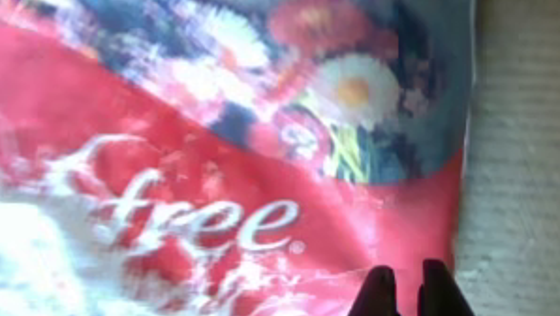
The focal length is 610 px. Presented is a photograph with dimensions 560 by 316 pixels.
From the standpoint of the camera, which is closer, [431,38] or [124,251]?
[431,38]

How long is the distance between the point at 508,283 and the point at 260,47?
111 mm

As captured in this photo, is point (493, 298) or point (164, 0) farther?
point (493, 298)

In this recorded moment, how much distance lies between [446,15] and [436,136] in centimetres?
2.2

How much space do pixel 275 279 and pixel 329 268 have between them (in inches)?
0.42

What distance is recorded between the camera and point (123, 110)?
0.112 meters

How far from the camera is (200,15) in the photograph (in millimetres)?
100

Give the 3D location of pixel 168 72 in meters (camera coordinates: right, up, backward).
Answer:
(-0.018, 0.015, -0.106)

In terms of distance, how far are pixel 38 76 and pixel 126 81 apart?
0.017 meters

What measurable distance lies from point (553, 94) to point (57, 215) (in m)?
0.112

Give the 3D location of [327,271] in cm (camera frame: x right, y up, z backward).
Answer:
(0.9, -2.0, -11.4)

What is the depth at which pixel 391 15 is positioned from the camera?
3.75 inches

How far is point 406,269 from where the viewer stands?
0.113 metres

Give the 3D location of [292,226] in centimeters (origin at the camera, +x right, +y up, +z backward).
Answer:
(0.3, -1.2, -11.1)

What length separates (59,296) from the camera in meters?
0.133

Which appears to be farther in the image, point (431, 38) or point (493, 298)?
point (493, 298)

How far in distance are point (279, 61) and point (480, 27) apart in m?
0.065

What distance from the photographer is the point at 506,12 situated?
0.447 feet

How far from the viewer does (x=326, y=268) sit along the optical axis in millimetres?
113

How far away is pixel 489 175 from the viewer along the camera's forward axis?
0.156 meters

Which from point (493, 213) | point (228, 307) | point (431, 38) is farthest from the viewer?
point (493, 213)

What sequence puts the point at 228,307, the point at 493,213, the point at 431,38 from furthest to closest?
the point at 493,213 > the point at 228,307 > the point at 431,38

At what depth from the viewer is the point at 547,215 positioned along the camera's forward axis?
0.156m
